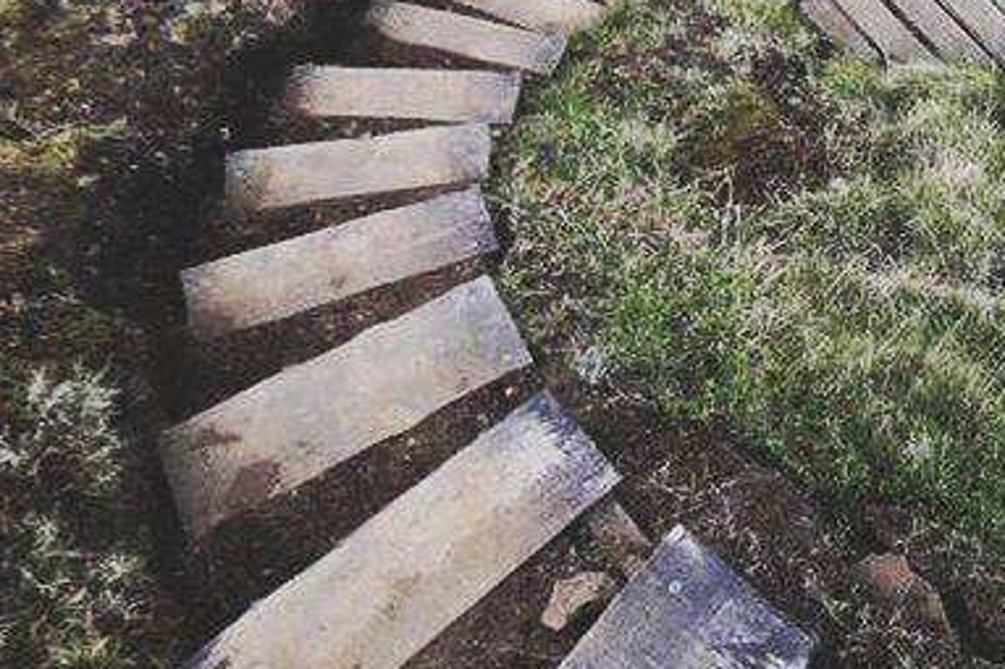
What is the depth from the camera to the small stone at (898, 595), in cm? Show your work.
Edges: (870, 554), (947, 630)
Actual size across the line of sight ≈ 24.8 cm
Size in pixels = sqrt((947 - 870)^2 + (630 - 554)^2) = 108 px
Focal length ≈ 990 px
Depth = focal length * actual size / size in pixels = 990 * 24.8 / 108 = 227.3 cm
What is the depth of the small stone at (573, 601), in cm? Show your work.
Edges: (540, 623), (610, 574)
Actual size across the line of sight ≈ 19.1 cm
Size in pixels = sqrt((610 - 540)^2 + (623 - 574)^2) = 85 px
Depth = focal length * actual size / size in pixels = 990 * 19.1 / 85 = 222.5 cm
